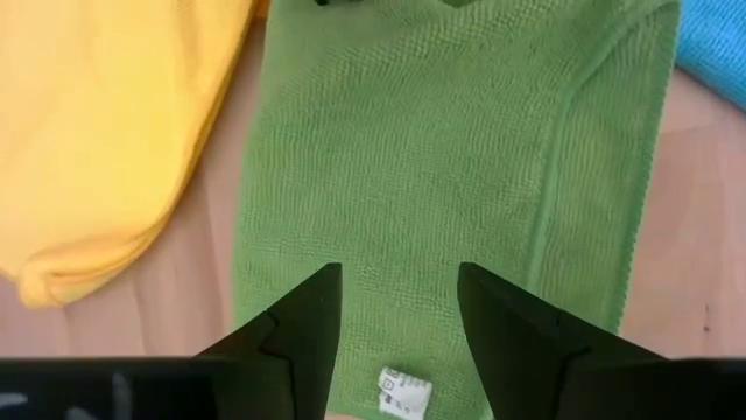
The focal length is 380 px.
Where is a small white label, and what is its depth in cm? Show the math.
Pixel: (402, 391)
Endpoints: (380, 388), (428, 403)
Apparent size = √((428 - 380)² + (403 - 388)²) = 50 px
Physical size ≈ 2.2 cm
Distance = focal length · physical size / apparent size = 380 · 2.2 / 50 = 16.7 cm
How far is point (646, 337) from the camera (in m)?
0.16
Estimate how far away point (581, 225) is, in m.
0.15
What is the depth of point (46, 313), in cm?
20.6
